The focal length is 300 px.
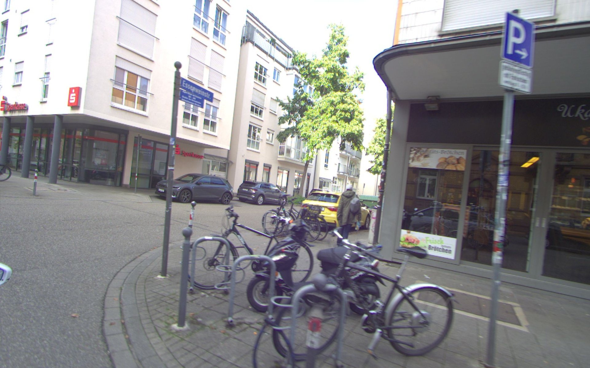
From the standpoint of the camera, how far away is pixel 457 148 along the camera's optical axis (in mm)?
6020

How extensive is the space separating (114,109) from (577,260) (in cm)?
1680

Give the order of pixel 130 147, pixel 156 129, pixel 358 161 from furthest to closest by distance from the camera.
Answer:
pixel 358 161
pixel 130 147
pixel 156 129

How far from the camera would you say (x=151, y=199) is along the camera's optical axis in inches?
602

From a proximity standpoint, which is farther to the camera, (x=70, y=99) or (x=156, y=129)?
(x=156, y=129)

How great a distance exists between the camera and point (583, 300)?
16.4 feet

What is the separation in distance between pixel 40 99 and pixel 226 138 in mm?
9765

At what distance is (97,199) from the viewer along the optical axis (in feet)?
41.3

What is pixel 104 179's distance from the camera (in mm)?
19596

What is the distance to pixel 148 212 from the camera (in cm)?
1040

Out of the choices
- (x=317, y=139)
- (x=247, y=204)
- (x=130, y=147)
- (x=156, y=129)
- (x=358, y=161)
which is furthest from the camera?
(x=358, y=161)

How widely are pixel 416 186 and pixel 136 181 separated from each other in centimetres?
1704

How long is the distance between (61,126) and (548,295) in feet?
61.5

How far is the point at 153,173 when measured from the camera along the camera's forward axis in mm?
19041

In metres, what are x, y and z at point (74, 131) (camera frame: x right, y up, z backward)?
(-13.05, 3.47, -17.80)

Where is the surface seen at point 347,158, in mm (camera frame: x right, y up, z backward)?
(7363, 4712, -44083)

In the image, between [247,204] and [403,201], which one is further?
[247,204]

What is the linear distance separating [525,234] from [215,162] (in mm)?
21790

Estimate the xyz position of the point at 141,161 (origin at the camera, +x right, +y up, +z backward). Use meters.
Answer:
(-9.49, 1.83, -18.54)

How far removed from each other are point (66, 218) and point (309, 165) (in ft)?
89.9

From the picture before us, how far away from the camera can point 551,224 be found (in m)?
5.59

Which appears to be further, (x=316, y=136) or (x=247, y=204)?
(x=316, y=136)

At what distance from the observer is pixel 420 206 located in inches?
260
